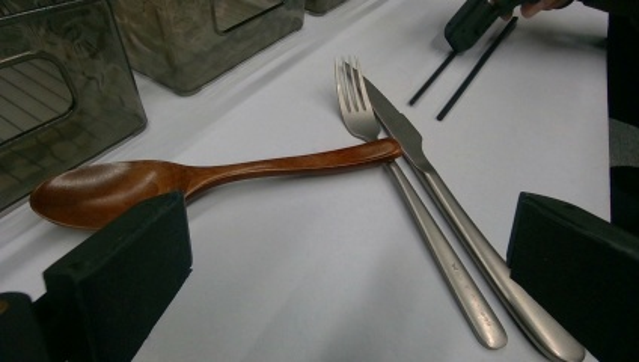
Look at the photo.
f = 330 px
depth of the spot at (175, 346): 126 millimetres
matt steel fork pixel: (427, 236)
the spot at (139, 50) range from camera: 213 millimetres
